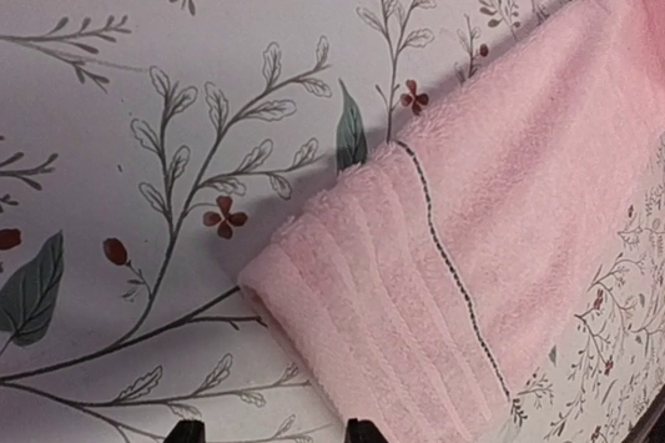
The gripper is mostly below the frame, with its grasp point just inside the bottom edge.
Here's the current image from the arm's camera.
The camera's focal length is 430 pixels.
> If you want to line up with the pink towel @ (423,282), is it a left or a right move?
The answer is right.
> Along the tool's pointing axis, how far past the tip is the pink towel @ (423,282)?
About 0.065 m along the axis.
